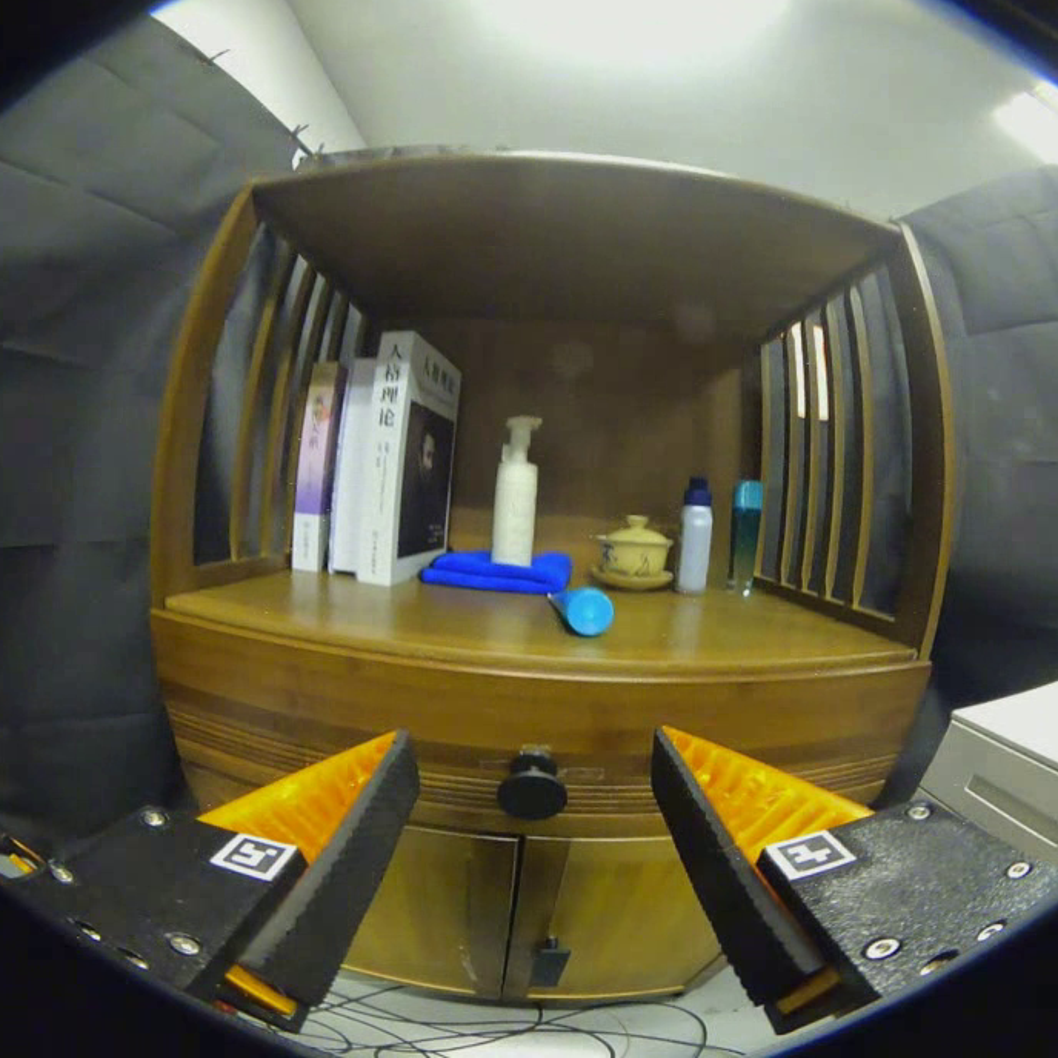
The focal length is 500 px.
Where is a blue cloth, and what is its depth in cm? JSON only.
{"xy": [468, 571], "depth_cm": 46.5}
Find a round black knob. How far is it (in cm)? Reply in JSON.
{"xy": [529, 791], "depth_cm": 21.2}
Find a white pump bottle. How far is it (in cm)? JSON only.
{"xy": [515, 486], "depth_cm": 51.2}
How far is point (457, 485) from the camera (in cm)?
62.3
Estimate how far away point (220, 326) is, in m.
0.296
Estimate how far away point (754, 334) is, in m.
0.568
